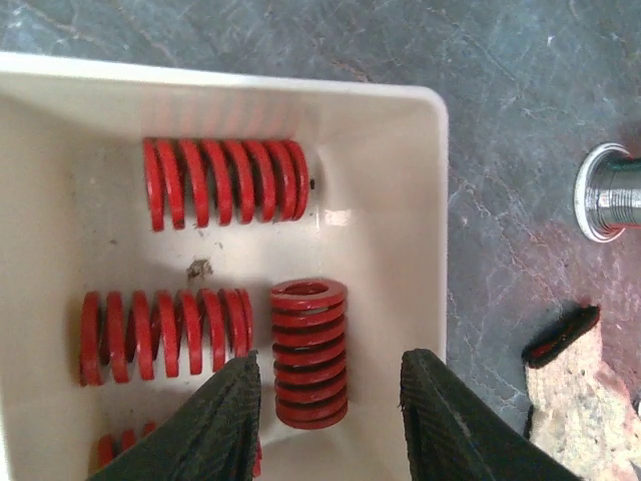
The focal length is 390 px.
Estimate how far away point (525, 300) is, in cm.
23.3
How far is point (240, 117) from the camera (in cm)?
10.7
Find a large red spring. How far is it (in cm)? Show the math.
Location: (307, 306)
Edges: (308, 280), (309, 429)
Size in pixels = √((309 − 308)² + (429 − 280)²) = 149 px
Physical size ≈ 5.7 cm
Depth = focal length × physical size / size in pixels = 390 × 5.7 / 149 = 14.9 cm
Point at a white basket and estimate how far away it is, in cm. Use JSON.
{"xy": [76, 234], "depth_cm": 12.7}
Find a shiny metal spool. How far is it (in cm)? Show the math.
Location: (608, 179)
Edges: (607, 143), (607, 242)
Size in pixels = 242 − 143 = 99 px
Physical size ≈ 6.4 cm
Depth = focal length × physical size / size in pixels = 390 × 6.4 / 99 = 25.2 cm
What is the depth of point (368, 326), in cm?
14.7
